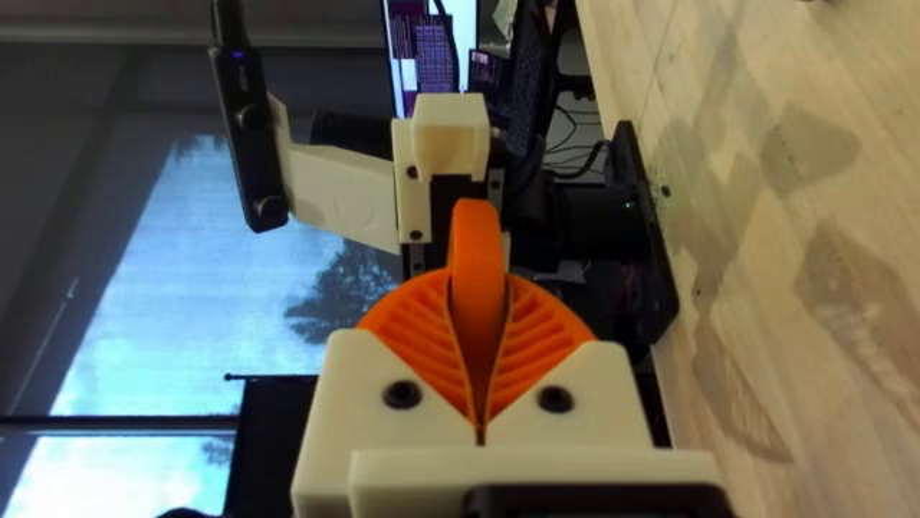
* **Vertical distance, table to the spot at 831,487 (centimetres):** 0
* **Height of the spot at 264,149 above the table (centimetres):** 28
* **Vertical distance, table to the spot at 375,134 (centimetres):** 21
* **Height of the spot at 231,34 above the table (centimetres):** 29
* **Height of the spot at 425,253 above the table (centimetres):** 18
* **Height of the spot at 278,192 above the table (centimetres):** 28
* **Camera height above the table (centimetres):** 16
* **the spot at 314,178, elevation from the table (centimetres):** 25
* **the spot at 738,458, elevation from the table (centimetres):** 0
